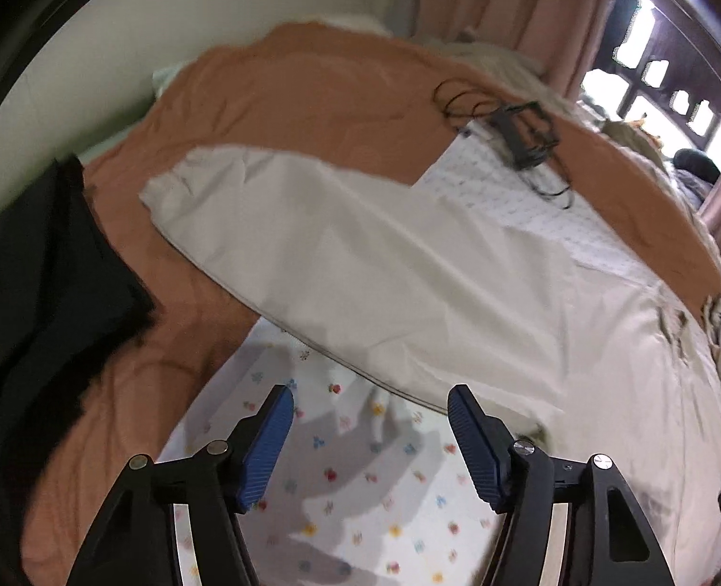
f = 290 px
From the camera, how far is the floral sheet @ 357,481?
12.7 cm, roughly.
quick q: the surface at 206,425 farther from cam than the surface at 545,273?
no
Tell which is farther away: the surface at 296,315 or the surface at 529,198.
The more distant is the surface at 529,198.
If you stretched a string from the surface at 618,341 straight to the floral sheet @ 357,481, how long would it be?
Approximately 30.8 cm.
depth from camera for the surface at 618,341
About 22.4 cm from the camera.
distance camera the surface at 577,470
About 5.6 cm.
distance from camera to the surface at 532,313?
Maybe 23.1 cm.
What distance is there between the surface at 529,198 and the surface at 577,470?
My estimate is 41.7 cm.
